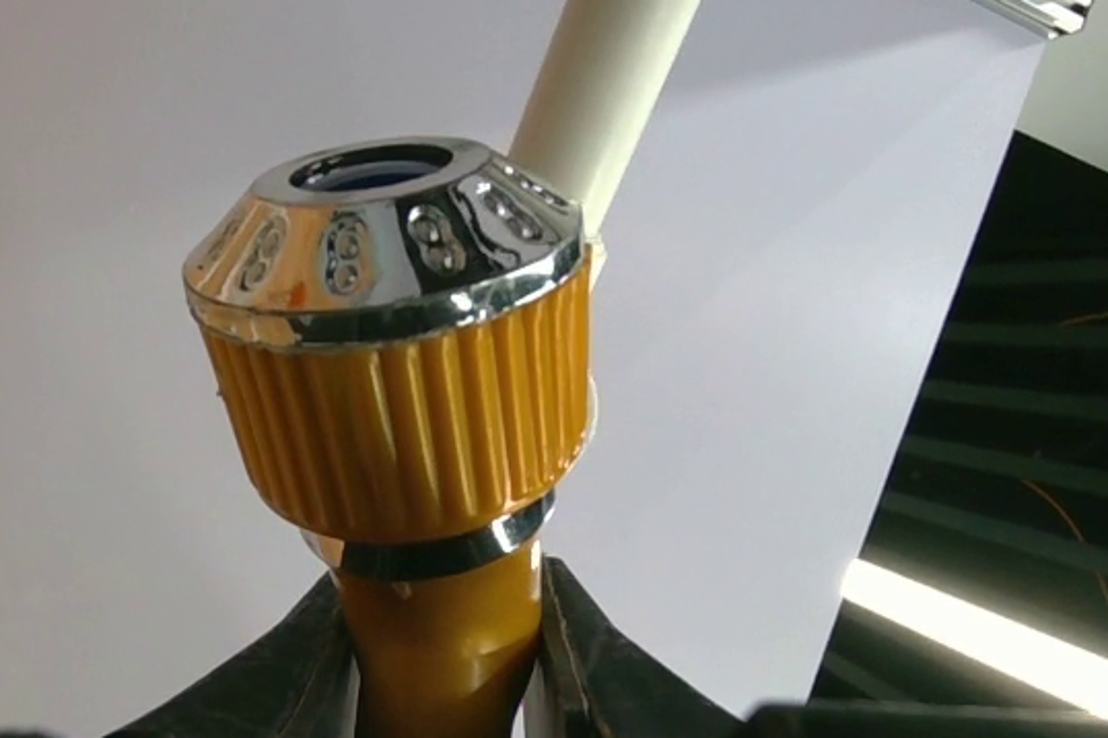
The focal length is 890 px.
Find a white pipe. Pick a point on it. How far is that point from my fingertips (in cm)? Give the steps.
Where the fingertips would meet: pixel (408, 562), depth: about 14.9 cm
White pipe: pixel (631, 5), depth: about 17.4 cm
Ahead = object depth - fingertip depth = 17.4 - 14.9 = 2.5 cm
Right of the fingertips: about 4.3 cm
Down from the fingertips: about -10.7 cm
Distance = sqrt(ahead^2 + right^2 + down^2) = sqrt(2.5^2 + 4.3^2 + (-10.7)^2) = 11.8 cm
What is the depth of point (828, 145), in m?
0.747
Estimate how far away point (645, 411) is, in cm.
75.0
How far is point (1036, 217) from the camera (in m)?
1.921
